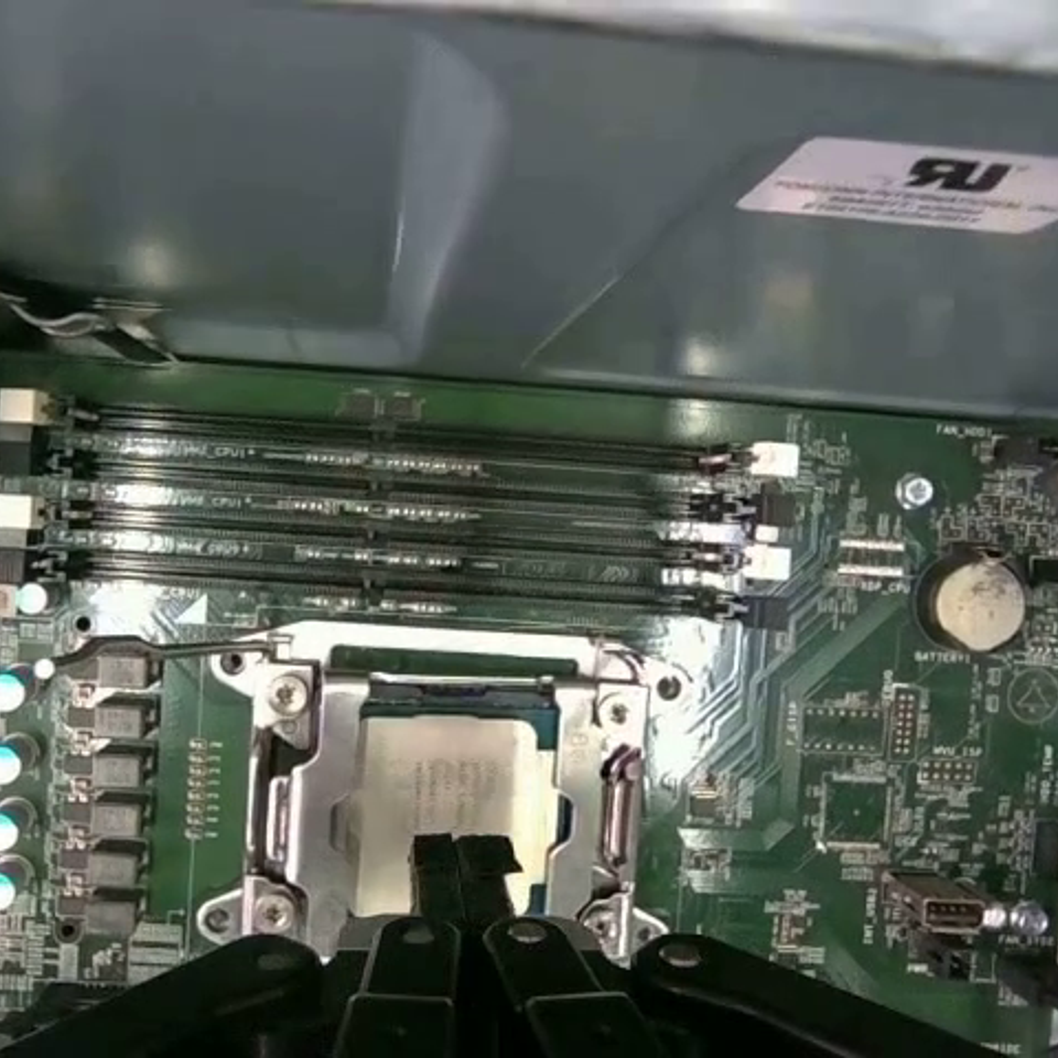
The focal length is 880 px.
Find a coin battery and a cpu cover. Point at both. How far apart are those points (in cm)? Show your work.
Coin battery: pixel (973, 598), depth: about 18.8 cm
Cpu cover: pixel (616, 796), depth: about 18.6 cm
Difference in the image plane: about 8.9 cm
Depth difference = 18.8 - 18.6 = 0.2 cm
Total distance = sqrt(difference in the image plane^2 + depth difference^2) = sqrt(8.9^2 + 0.2^2) = 8.9 cm
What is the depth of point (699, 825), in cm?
19.3
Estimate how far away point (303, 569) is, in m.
0.19
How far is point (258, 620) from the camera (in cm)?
18.6
